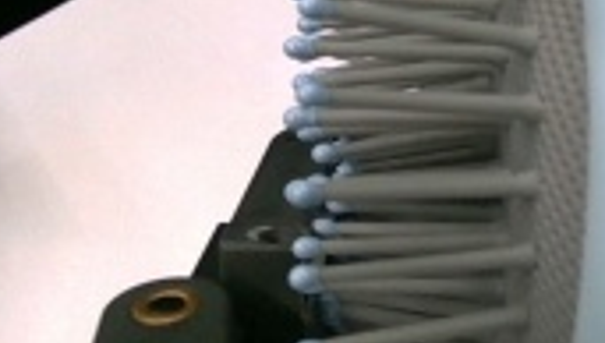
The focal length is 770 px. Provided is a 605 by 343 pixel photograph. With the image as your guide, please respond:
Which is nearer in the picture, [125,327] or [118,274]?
[125,327]

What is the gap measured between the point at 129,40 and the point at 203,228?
163 mm

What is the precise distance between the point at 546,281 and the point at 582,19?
0.076 ft

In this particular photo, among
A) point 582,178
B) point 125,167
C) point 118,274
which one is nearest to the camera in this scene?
point 582,178

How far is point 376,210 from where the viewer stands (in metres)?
0.08

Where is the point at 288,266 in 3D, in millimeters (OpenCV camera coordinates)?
(-1, 9, 78)

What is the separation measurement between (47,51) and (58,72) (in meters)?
0.03

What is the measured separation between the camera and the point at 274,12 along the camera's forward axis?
0.49 meters

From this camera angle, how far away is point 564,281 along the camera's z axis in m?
0.06

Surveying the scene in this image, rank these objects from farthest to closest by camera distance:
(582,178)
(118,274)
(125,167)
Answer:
(125,167)
(118,274)
(582,178)

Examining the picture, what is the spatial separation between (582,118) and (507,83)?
1.3 centimetres

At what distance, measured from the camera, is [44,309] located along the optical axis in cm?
39.5

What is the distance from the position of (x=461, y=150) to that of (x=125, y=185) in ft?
1.21

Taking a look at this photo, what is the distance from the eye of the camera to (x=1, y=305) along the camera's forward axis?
402mm

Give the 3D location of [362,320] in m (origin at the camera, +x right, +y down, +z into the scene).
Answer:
(0.006, 0.015, 0.079)

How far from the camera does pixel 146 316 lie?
7.3 centimetres

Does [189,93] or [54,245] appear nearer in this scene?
[54,245]

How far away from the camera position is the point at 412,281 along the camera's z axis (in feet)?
0.24

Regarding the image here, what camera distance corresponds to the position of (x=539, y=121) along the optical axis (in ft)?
0.23

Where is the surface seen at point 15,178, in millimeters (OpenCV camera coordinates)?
(-157, 3, 453)

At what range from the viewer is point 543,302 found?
0.07 metres

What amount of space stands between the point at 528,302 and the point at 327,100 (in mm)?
27
